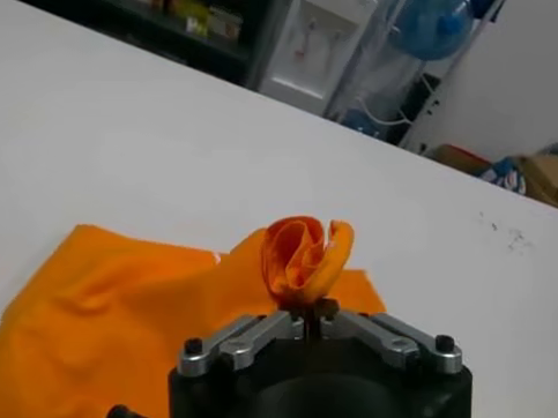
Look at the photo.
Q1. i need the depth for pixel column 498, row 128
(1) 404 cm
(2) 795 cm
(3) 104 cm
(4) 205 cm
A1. (4) 205 cm

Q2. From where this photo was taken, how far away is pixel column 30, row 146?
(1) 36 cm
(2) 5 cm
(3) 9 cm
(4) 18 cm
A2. (1) 36 cm

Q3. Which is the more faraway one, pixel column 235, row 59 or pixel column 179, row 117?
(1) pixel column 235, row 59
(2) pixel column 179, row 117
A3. (1) pixel column 235, row 59

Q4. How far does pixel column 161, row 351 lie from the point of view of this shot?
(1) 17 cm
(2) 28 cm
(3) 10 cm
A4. (2) 28 cm

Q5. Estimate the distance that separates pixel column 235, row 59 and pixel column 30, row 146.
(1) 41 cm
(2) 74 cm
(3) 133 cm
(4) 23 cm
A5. (3) 133 cm

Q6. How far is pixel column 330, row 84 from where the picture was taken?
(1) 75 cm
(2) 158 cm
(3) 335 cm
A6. (2) 158 cm

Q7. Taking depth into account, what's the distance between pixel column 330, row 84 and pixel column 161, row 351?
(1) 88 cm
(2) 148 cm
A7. (2) 148 cm

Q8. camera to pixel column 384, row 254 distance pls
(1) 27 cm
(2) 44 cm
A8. (2) 44 cm

